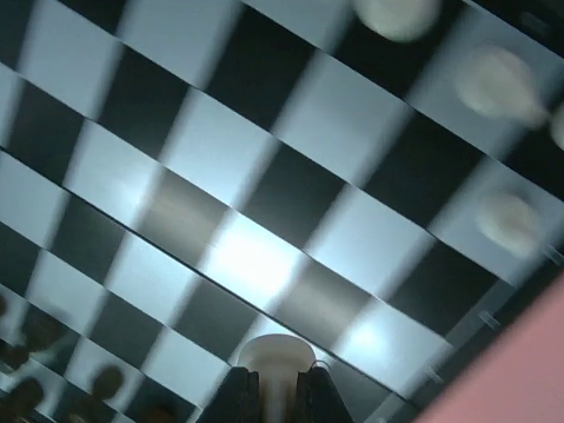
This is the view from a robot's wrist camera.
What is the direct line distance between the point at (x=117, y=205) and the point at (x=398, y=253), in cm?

about 10.9 cm

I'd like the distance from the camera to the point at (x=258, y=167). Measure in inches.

about 6.4 in

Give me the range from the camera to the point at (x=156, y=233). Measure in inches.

about 7.1 in

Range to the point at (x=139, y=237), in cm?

about 18.3 cm

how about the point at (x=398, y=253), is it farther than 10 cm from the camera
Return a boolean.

true

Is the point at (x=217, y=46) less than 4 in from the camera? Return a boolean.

false

